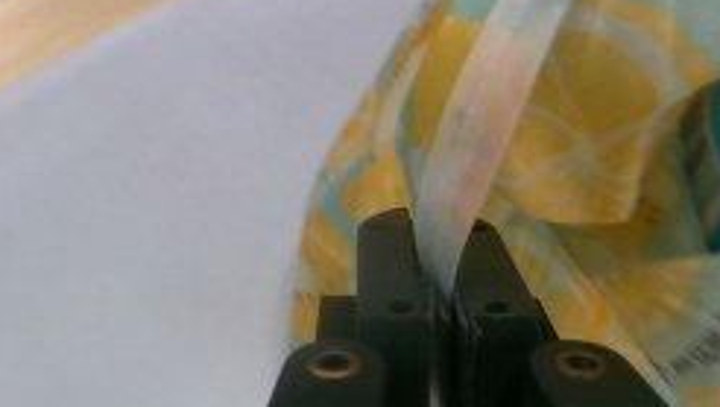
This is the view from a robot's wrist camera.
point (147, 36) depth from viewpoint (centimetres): 31.9
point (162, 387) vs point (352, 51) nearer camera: point (162, 387)
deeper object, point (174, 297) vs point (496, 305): point (174, 297)
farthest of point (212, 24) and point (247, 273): point (212, 24)
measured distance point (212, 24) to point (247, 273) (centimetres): 14.5
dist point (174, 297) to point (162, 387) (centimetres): 3.7
